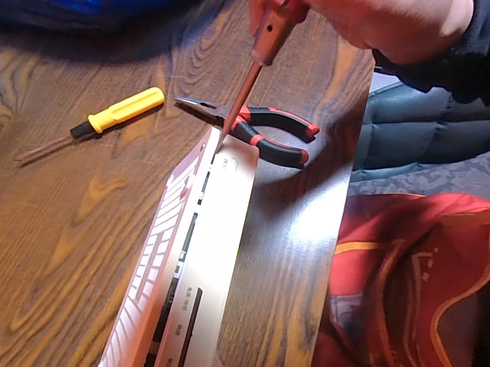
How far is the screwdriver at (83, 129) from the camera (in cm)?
29.4
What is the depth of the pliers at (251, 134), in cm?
29.7
